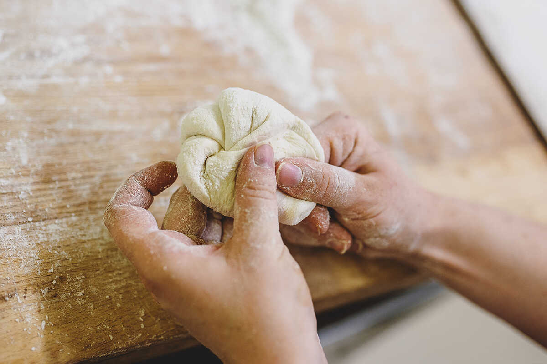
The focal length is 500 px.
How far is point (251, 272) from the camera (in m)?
0.281
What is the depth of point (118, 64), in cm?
46.3
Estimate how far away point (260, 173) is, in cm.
30.1
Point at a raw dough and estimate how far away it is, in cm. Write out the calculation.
Location: (231, 142)
Edges: (181, 148), (322, 148)
Size in pixels = 322 - 181 = 141 px
Real size: about 9.3 cm
Distance = focal length * real size / size in pixels = 500 * 9.3 / 141 = 33.0 cm
